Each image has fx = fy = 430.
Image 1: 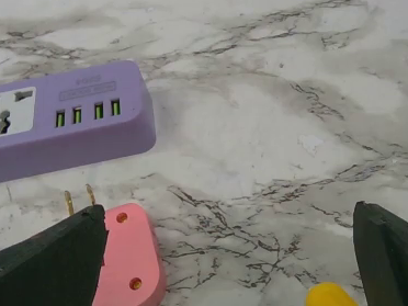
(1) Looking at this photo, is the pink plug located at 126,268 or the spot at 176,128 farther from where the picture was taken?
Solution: spot at 176,128
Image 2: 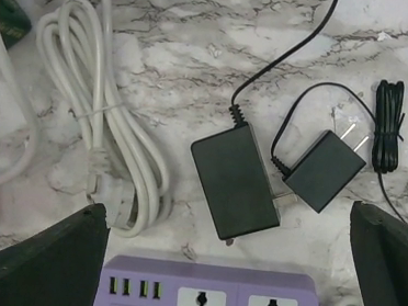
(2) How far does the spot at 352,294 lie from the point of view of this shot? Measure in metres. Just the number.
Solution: 0.313
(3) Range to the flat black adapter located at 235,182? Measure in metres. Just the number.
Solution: 0.291
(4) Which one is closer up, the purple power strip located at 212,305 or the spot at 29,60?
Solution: purple power strip located at 212,305
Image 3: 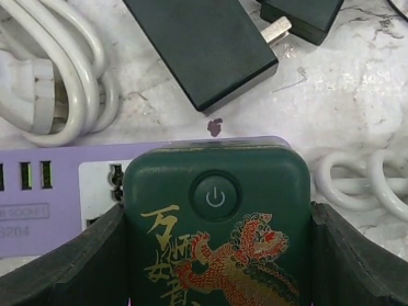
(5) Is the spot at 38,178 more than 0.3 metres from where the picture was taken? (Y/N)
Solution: N
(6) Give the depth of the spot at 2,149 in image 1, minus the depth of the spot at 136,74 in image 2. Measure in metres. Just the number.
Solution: -0.087
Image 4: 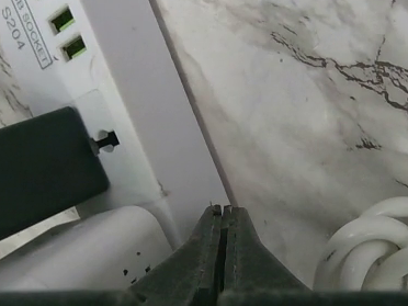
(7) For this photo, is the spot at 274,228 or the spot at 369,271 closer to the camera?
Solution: spot at 369,271
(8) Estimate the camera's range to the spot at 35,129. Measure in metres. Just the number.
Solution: 0.141
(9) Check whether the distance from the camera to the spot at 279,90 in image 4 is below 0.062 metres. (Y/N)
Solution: N
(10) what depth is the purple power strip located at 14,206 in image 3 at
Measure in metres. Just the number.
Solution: 0.203
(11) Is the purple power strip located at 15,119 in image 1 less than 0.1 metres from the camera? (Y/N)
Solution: N
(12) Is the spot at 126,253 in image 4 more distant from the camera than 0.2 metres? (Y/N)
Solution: N
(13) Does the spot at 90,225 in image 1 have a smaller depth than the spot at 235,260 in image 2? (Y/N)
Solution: Y
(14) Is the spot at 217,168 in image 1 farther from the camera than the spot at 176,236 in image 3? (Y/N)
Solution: Y
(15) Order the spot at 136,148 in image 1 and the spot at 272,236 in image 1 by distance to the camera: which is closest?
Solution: spot at 272,236 in image 1
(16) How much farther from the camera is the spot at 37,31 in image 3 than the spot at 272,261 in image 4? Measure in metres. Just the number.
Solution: 0.116
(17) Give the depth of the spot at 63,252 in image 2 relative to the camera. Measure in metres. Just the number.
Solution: 0.116
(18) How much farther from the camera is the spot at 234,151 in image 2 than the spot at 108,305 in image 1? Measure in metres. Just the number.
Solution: 0.091
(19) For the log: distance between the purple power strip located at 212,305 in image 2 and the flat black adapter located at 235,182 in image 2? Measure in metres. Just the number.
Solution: 0.088
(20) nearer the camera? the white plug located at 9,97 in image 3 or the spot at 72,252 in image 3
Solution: spot at 72,252 in image 3
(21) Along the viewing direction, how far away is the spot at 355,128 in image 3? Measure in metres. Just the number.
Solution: 0.219
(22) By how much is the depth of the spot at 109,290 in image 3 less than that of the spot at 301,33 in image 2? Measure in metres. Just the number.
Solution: 0.194
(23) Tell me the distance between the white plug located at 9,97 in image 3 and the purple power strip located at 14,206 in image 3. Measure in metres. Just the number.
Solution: 0.049
